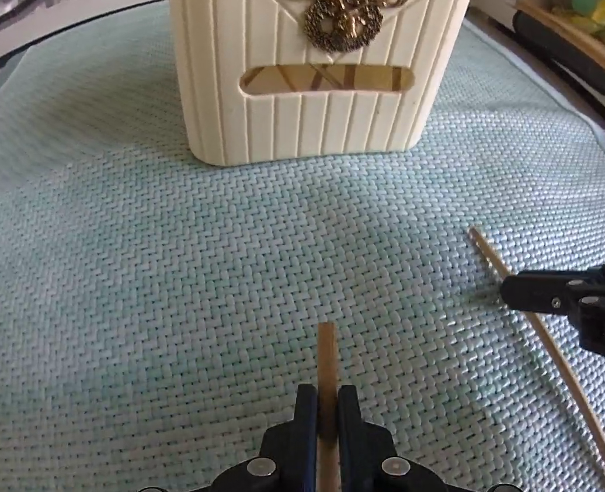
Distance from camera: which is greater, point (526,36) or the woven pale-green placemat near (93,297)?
point (526,36)
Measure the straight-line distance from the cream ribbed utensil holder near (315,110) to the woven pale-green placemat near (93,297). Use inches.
approx. 6.2in
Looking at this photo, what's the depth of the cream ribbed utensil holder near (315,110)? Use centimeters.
approx. 19.9cm
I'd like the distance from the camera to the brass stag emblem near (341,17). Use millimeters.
approx. 151mm
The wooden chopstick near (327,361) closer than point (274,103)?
yes
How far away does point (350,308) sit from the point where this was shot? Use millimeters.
approx. 168mm
